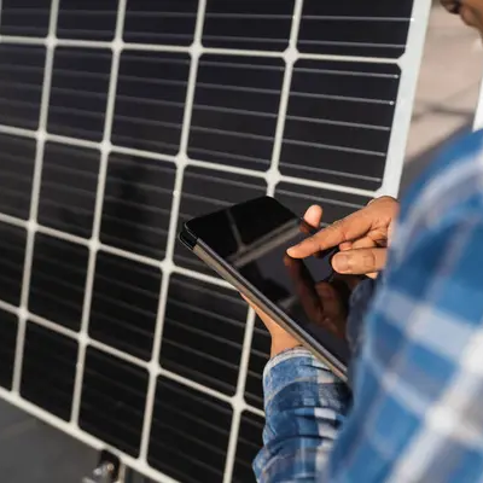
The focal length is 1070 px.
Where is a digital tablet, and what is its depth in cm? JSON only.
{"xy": [275, 272], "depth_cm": 102.2}
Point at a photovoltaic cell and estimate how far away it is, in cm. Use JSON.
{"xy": [203, 333], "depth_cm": 137.8}
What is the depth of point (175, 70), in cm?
137.7
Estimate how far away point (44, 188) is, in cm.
154.0
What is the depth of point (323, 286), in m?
1.009
